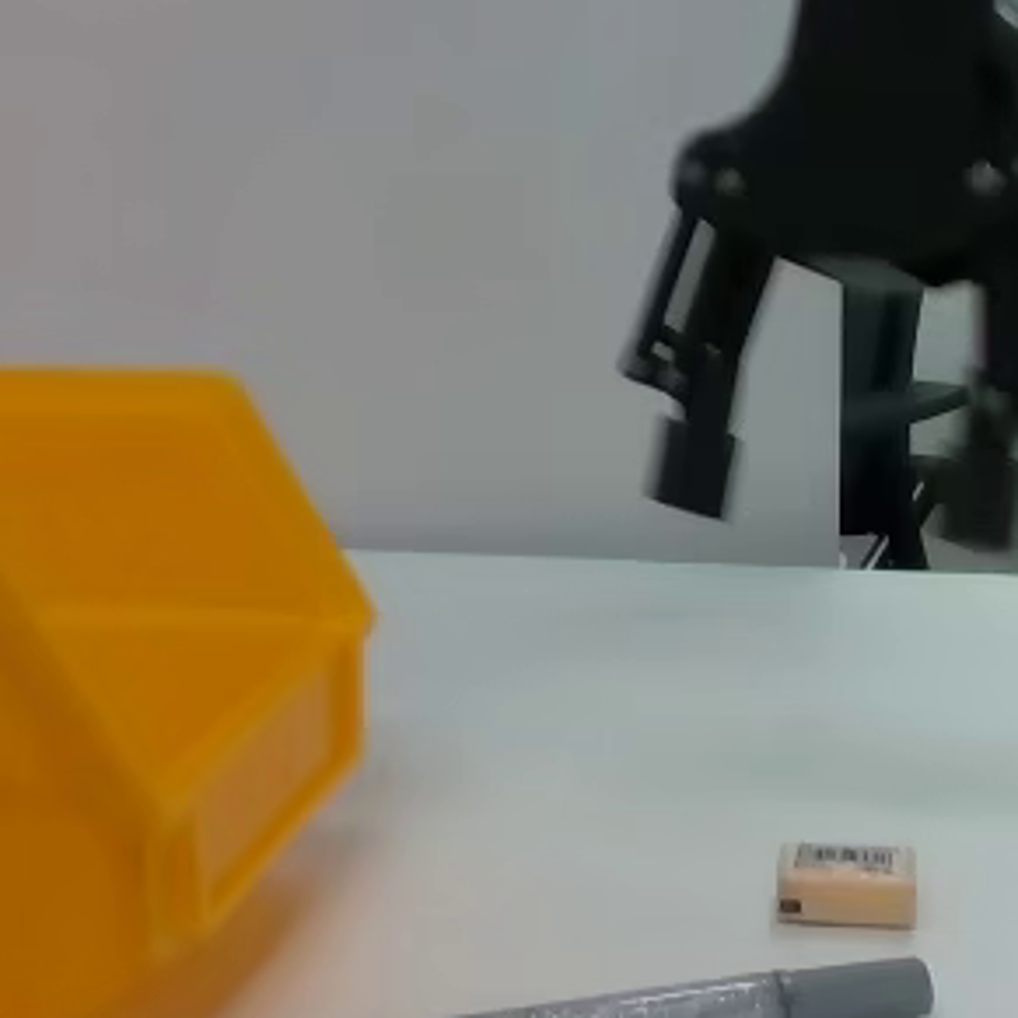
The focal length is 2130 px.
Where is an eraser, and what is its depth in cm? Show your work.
Location: (827, 883)
Edges: (777, 881), (913, 888)
Apparent size = sqrt((913 - 777)^2 + (888 - 881)^2) = 136 px
True size ≈ 3.1 cm
Distance from the camera = focal length * true size / apparent size = 2130 * 3.1 / 136 = 48.6 cm
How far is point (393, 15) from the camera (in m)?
0.81
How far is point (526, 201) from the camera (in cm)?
81.7
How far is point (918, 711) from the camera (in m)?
0.63
